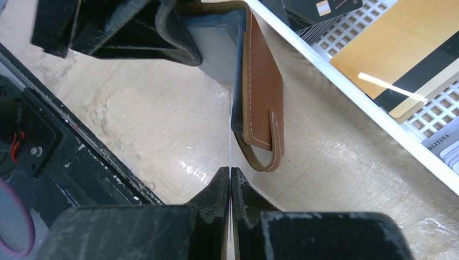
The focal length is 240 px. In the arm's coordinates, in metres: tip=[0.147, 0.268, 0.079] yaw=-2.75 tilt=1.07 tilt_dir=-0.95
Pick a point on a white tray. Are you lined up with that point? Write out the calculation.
White tray: at (362, 17)
Going straight down, the gripper lands at: (261, 177)
Gap right in the picture ≈ 0.093 m
Gap up in the picture ≈ 0.131 m
Picture right, in the arm's axes = (cos(yaw), sin(yaw)) = (cos(-2.75), sin(-2.75)) = (-0.924, -0.382)
Picture up, in the arm's axes = (-sin(yaw), cos(yaw)) = (0.382, -0.924)
Move = gap right × picture right + gap up × picture up = 0.093 × (-0.924, -0.382) + 0.131 × (0.382, -0.924) = (-0.036, -0.157) m
New position = tip + move = (0.147, 0.268) + (-0.036, -0.157) = (0.111, 0.111) m
Distance to move = √((-0.036)² + (-0.157)²) = 0.161 m
Lined up (within 0.02 m)? 0.161 ≥ 0.02, so no
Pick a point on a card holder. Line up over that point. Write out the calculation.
Card holder: at (220, 24)
Going straight down, the gripper lands at: (261, 177)
Gap right in the picture ≈ 0.007 m, ignoring height (the point only appears left of the landing spot because of the viewpoint)
Gap up in the picture ≈ 0.084 m
Picture right, in the arm's axes = (cos(yaw), sin(yaw)) = (cos(-2.75), sin(-2.75)) = (-0.924, -0.382)
Picture up, in the arm's axes = (-sin(yaw), cos(yaw)) = (0.382, -0.924)
Move = gap right × picture right + gap up × picture up = 0.007 × (-0.924, -0.382) + 0.084 × (0.382, -0.924) = (0.026, -0.080) m
New position = tip + move = (0.147, 0.268) + (0.026, -0.080) = (0.173, 0.188) m
Distance to move = √(0.026² + (-0.080)²) = 0.084 m
Already lined up (within 0.02 m)? 0.084 ≥ 0.02, so no
